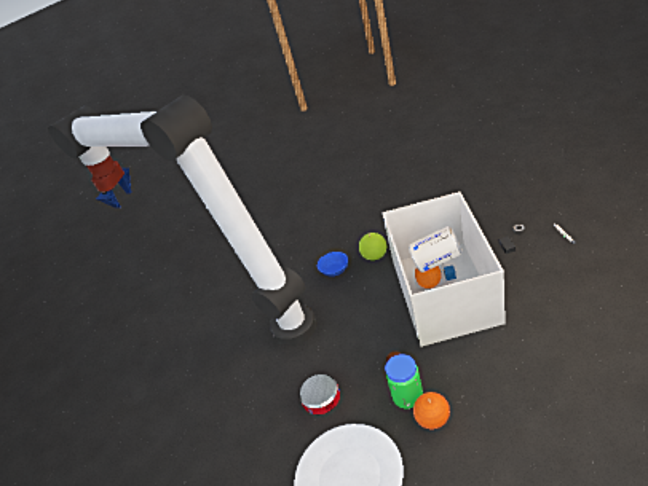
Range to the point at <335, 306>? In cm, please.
About 135.2 centimeters from the camera.
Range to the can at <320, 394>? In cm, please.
About 112.2 centimeters from the camera.
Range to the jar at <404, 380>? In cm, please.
About 101.2 centimeters from the camera.
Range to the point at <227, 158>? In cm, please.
About 207.4 centimeters from the camera.
